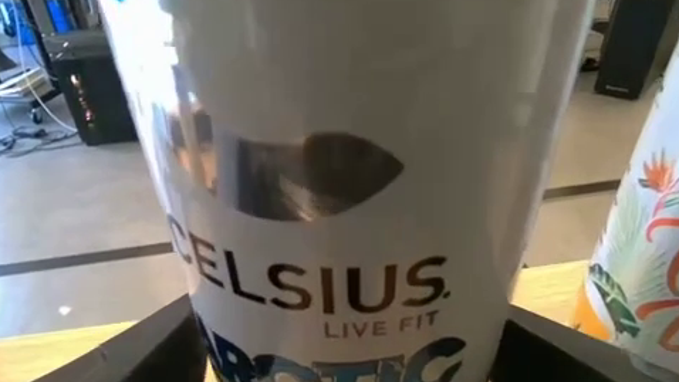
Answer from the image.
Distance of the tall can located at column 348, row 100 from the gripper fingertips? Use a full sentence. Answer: The tall can located at column 348, row 100 lies roughly 2.7 in from the fingertips.
